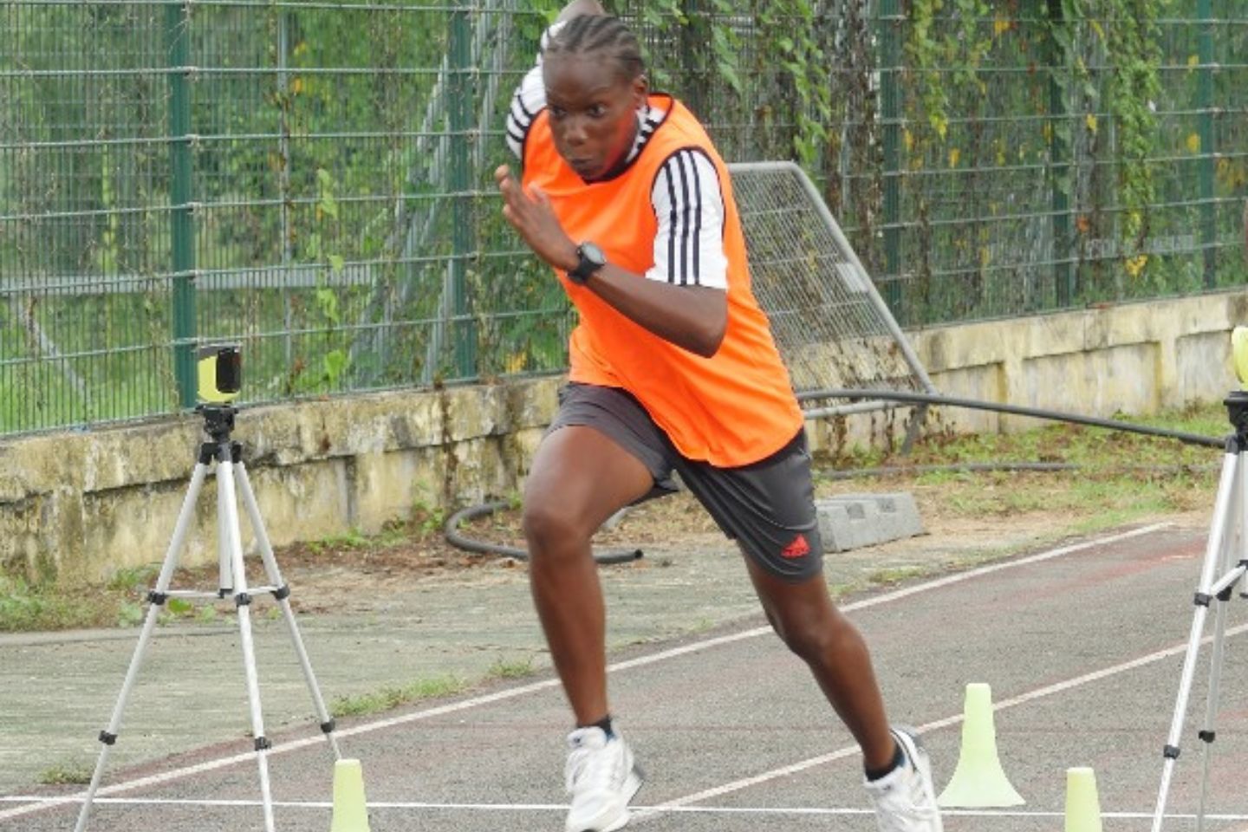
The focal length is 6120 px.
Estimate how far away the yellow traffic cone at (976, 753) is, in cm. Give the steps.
Endpoints: (981, 682), (981, 809)
Physical size: about 35.2 cm
Size in pixels = 809 - 682 = 127 px
Distance = focal length * physical size / size in pixels = 6120 * 35.2 / 127 = 1696.3 cm
